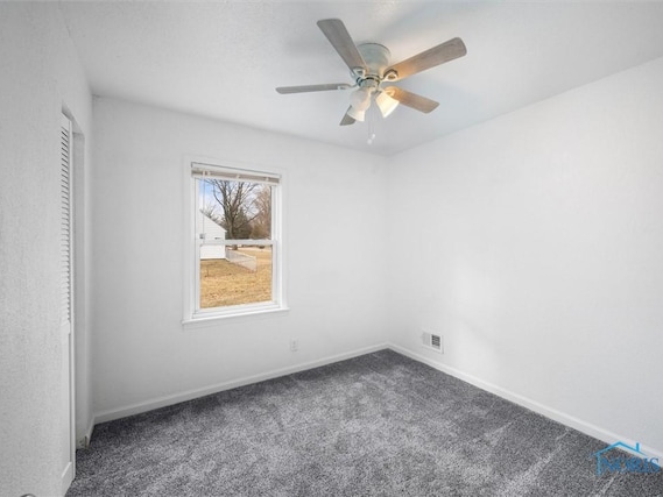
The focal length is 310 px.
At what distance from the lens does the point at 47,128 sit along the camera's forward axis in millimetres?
1304

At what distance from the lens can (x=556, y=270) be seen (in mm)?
2314

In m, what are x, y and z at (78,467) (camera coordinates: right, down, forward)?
(-1.53, 1.34, 1.97)

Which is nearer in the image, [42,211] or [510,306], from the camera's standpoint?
[42,211]

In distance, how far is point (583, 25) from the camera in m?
1.54

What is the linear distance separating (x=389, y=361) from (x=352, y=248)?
4.52 feet

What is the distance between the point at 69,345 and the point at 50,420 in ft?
2.44

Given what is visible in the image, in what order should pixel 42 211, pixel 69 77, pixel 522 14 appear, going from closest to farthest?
pixel 42 211, pixel 522 14, pixel 69 77

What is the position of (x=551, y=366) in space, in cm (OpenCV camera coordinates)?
(174, 93, 234)

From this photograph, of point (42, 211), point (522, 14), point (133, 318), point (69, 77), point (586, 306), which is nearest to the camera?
point (42, 211)

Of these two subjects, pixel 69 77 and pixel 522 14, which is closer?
pixel 522 14

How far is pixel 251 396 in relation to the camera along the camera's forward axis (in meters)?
2.79

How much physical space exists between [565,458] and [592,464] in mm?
138

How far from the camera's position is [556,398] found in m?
2.31

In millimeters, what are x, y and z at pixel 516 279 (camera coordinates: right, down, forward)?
(1606, 272, 2578)

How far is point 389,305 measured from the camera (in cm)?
394

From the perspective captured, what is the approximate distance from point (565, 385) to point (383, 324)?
6.64 feet

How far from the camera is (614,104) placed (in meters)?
1.98

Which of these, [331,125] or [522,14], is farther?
[331,125]

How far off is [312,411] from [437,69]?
270 cm

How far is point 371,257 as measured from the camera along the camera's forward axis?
152 inches

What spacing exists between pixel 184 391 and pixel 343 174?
2.70 meters

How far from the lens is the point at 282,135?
3.22 meters
